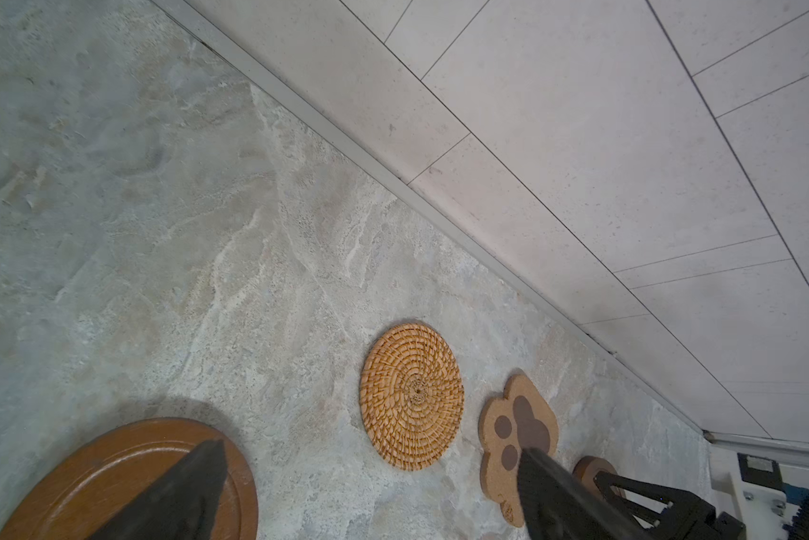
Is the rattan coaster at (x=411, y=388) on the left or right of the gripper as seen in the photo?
right

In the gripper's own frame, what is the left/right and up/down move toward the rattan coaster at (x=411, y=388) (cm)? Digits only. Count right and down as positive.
[+3.4, +11.3]

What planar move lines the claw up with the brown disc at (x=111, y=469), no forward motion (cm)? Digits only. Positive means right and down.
[-12.9, +6.4]

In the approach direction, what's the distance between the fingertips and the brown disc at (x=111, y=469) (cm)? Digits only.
4.1

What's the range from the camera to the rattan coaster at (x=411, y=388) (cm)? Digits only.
26.7

